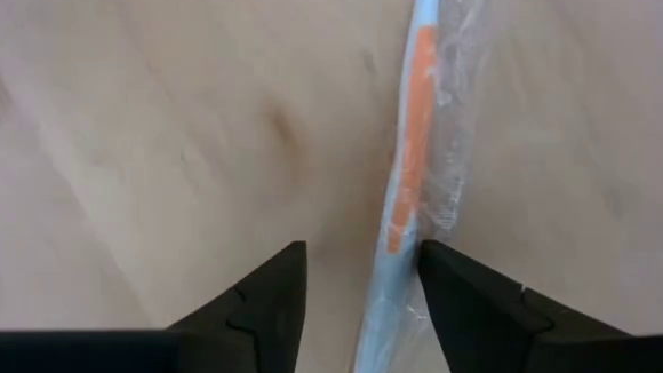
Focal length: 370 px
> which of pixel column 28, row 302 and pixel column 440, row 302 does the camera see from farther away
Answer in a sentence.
Between pixel column 440, row 302 and pixel column 28, row 302, the one that lies farther from the camera is pixel column 28, row 302.
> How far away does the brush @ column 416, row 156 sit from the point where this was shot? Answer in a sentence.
The brush @ column 416, row 156 is at a depth of 94 mm.
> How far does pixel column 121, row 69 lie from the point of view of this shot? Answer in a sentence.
Along the camera's viewing axis, pixel column 121, row 69 is 97 mm out.
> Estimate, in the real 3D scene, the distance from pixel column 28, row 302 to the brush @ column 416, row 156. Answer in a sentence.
distance from pixel column 28, row 302 to the brush @ column 416, row 156 is roughly 124 mm
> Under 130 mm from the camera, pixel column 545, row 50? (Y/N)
Y.
